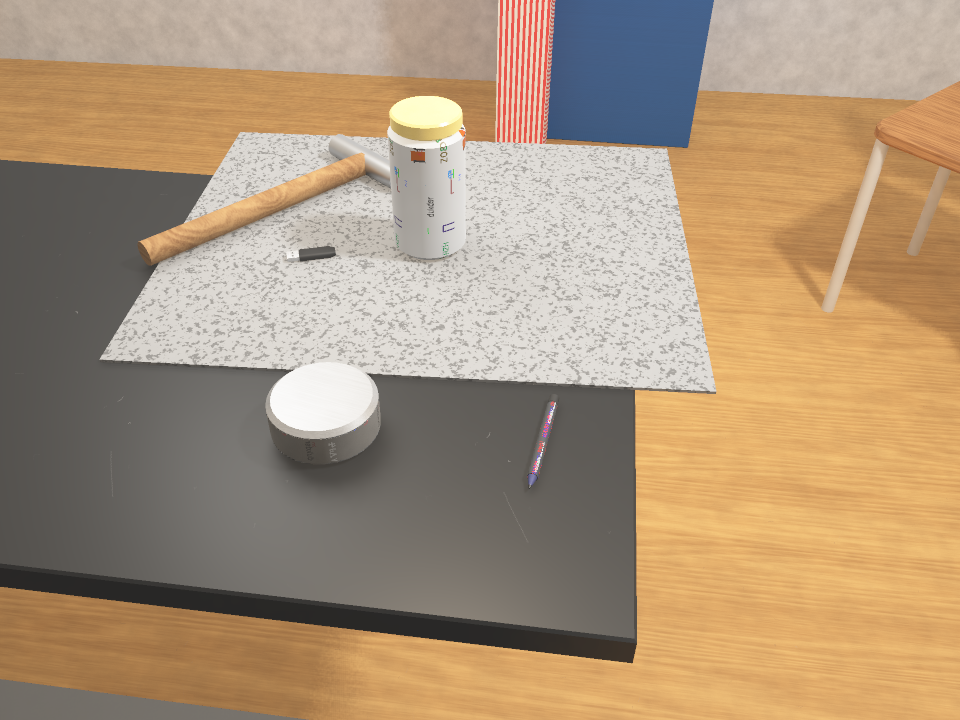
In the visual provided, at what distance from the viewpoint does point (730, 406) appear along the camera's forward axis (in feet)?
5.91

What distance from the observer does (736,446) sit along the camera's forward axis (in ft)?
5.62

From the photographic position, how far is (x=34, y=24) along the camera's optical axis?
3080 mm

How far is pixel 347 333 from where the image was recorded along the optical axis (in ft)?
2.52

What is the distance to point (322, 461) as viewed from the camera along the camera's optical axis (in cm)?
64.7

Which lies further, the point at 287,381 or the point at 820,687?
the point at 820,687

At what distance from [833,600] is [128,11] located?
2.88m

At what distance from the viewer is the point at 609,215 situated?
0.93 meters

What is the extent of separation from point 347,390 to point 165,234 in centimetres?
30.6

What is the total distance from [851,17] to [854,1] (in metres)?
0.05

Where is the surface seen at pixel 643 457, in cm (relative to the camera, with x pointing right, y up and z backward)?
(31.6, -18.9, -168.9)

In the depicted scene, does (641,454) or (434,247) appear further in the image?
(641,454)

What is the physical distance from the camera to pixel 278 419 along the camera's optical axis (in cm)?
64.1

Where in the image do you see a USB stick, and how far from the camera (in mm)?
(311, 254), 852 mm

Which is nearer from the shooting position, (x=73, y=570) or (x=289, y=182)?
(x=73, y=570)

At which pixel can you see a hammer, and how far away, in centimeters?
(270, 200), 90.3 centimeters

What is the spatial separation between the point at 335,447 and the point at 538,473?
150mm

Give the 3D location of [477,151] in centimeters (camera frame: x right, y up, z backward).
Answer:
(-0.3, 24.7, -103.4)

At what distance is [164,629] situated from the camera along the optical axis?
1.39 meters
